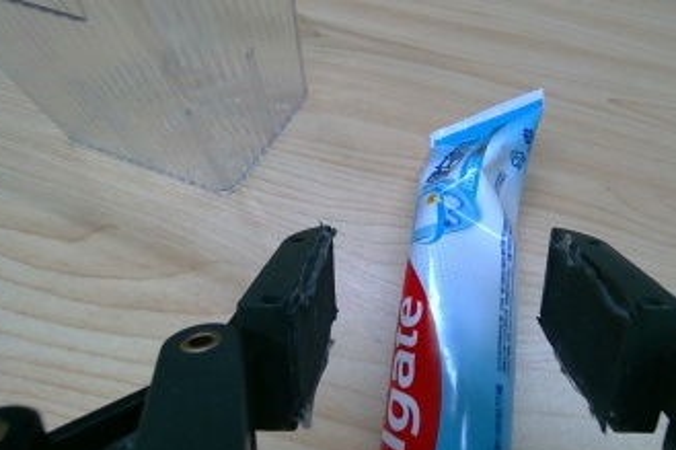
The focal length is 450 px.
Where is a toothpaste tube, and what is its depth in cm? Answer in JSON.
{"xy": [444, 436], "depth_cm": 12.2}
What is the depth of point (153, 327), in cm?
17.4
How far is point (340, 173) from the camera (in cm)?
21.3
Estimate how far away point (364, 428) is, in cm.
15.7
